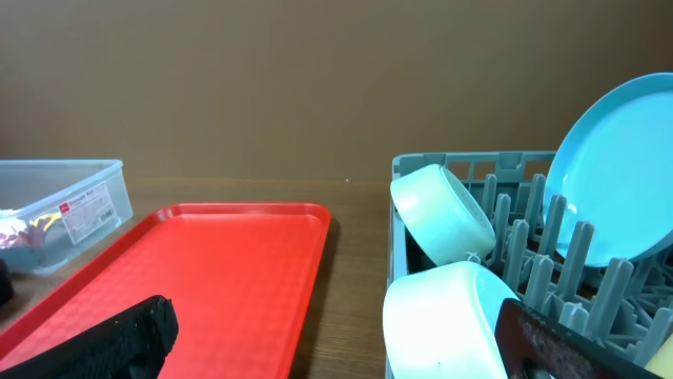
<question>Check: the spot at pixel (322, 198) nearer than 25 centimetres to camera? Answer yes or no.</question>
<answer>No.</answer>
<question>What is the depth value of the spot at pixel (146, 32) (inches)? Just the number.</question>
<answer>24</answer>
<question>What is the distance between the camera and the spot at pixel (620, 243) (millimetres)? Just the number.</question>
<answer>305</answer>
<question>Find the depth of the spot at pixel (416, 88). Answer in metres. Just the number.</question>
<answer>0.55</answer>
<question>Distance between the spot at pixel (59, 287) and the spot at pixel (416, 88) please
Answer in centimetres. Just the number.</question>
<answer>55</answer>
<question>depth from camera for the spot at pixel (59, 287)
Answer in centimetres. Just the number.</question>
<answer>39</answer>
